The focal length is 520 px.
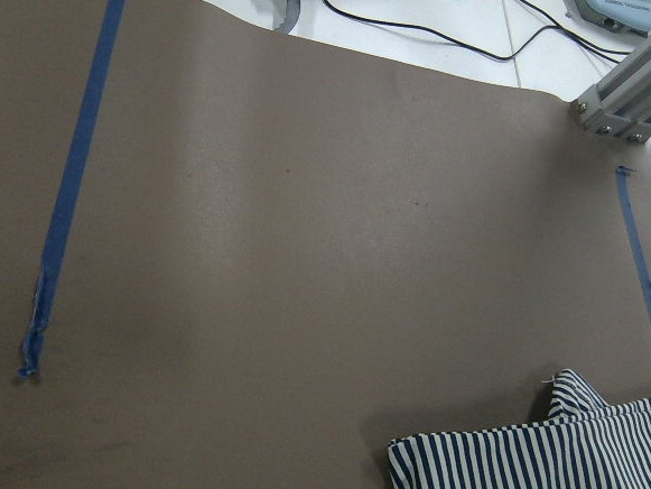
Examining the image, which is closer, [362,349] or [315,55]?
[362,349]

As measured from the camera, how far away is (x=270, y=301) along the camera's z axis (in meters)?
0.30

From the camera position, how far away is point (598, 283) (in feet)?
1.22

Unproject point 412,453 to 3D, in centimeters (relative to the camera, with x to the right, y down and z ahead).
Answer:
(4.6, 11.1, 27.6)

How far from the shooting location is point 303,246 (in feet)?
1.04

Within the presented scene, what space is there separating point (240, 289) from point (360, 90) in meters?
0.18

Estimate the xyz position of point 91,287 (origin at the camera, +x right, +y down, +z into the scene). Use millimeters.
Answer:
(-120, 22, 271)

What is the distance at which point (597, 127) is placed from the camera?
0.42 metres

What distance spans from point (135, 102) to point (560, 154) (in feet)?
1.05

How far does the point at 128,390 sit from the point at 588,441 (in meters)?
0.26

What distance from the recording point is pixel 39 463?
0.23 meters

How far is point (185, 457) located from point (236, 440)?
25 millimetres

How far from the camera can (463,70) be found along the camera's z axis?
1.917 feet

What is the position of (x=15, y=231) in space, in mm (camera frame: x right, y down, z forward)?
(-160, -7, 271)

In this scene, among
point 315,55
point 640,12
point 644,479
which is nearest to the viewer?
point 644,479

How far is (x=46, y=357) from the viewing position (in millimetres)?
252

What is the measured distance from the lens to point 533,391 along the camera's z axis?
32.4 centimetres

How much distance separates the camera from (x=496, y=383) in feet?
1.04

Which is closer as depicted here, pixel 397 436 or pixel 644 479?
pixel 397 436

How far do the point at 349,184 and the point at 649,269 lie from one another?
9.62 inches

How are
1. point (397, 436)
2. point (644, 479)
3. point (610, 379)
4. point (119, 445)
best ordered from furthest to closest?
point (610, 379) > point (644, 479) > point (397, 436) > point (119, 445)

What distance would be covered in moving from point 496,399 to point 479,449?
40 millimetres

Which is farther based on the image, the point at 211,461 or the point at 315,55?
the point at 315,55
